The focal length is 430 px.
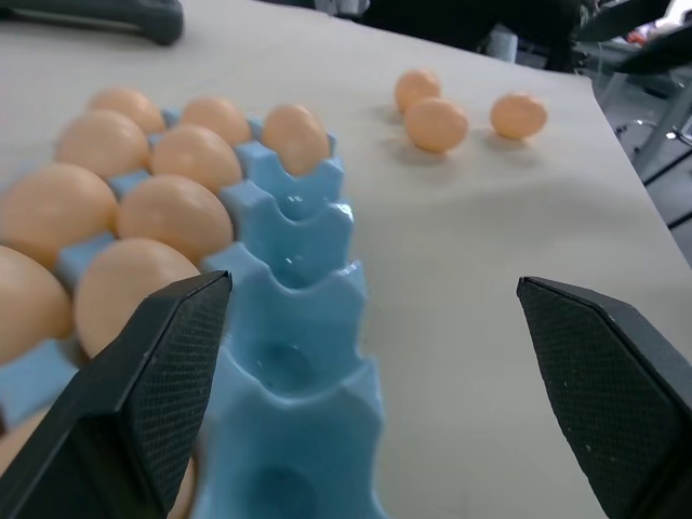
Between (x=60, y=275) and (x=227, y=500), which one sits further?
(x=60, y=275)

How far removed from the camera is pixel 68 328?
126 mm

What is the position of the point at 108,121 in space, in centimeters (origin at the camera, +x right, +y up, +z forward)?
(-10.4, 6.2, 18.6)

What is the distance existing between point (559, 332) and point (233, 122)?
7.90 inches

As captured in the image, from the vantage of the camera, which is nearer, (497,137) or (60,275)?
(60,275)

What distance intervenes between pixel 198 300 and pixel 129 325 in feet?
0.05

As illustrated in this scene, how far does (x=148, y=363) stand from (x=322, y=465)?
0.245ft

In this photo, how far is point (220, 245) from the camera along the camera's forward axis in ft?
0.51

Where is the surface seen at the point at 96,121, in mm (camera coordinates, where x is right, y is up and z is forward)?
(-108, 61, 184)

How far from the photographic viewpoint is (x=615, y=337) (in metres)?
0.07

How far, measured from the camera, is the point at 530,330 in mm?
100

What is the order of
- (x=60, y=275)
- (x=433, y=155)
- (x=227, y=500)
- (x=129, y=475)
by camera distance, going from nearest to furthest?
(x=129, y=475) → (x=227, y=500) → (x=60, y=275) → (x=433, y=155)

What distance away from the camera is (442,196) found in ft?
0.92

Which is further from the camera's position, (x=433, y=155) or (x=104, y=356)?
(x=433, y=155)

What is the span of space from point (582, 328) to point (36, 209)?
0.528 feet

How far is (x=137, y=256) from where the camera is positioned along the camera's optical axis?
0.12 m

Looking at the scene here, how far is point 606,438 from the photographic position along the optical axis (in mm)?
70

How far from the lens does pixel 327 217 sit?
18.5 centimetres

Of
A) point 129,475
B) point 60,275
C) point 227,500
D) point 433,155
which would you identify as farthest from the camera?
point 433,155

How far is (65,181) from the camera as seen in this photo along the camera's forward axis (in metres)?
0.15

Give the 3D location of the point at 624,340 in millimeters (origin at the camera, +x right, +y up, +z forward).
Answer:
(45, -13, 67)

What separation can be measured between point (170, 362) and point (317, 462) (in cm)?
6.9

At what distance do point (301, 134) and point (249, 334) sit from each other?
12.7cm
